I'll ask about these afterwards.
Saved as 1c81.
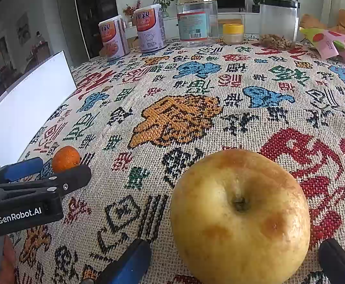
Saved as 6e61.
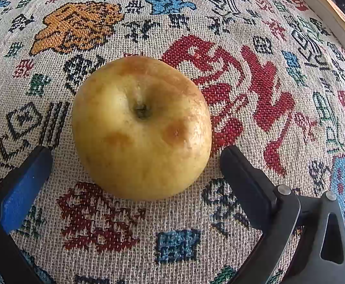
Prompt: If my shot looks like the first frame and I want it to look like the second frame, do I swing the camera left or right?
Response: right

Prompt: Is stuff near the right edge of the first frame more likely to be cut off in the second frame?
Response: no

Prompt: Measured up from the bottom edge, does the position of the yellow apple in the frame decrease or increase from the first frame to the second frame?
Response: increase

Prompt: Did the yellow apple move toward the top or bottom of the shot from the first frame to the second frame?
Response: top

